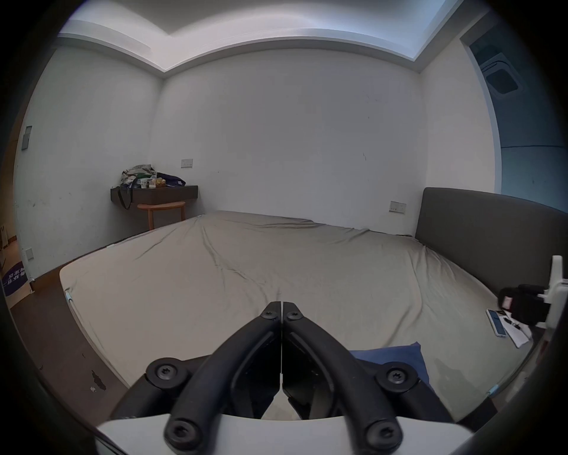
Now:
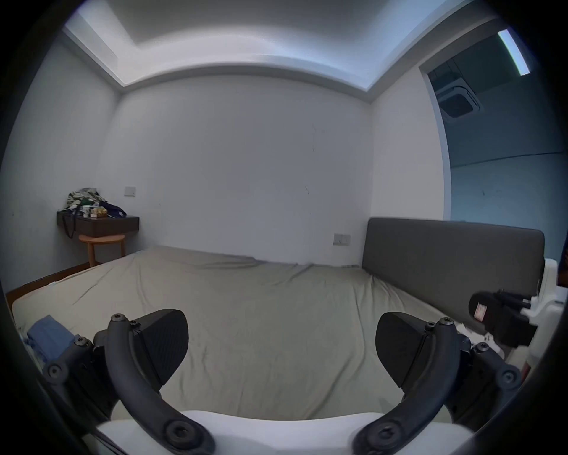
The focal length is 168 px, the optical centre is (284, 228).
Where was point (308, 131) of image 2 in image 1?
[362, 99]
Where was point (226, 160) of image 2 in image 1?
[283, 127]
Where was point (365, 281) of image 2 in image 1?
[419, 249]
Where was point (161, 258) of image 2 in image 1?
[223, 219]
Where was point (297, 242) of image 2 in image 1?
[355, 207]
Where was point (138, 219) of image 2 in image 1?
[196, 187]
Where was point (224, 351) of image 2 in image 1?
[297, 292]
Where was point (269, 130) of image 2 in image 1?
[323, 98]
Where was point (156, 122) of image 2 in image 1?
[206, 98]
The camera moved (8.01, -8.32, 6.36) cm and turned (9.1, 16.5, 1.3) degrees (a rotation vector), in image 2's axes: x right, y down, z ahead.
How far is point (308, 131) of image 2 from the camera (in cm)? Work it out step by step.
Match in image 1: (362, 99)
Lens distortion: too large to triangulate
Depth: about 141.7 cm
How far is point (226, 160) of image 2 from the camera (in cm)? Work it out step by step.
Match in image 1: (283, 127)
Lens distortion: too large to triangulate
Depth: about 135.7 cm
